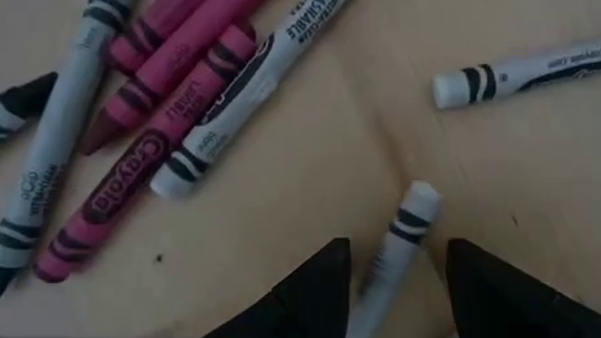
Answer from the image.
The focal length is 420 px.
[request] Would a robot be mistaken if it reported that the silvery-grey paper-wrapped crayon at (3, 115) appears right of the white crayon at (421, 201) in the camera image?
[reply] yes
[request] Slicing the image top to bottom at a point between the silvery-grey paper-wrapped crayon at (3, 115) and the white crayon at (421, 201), would the silvery-grey paper-wrapped crayon at (3, 115) be in the right or left half?
[reply] left
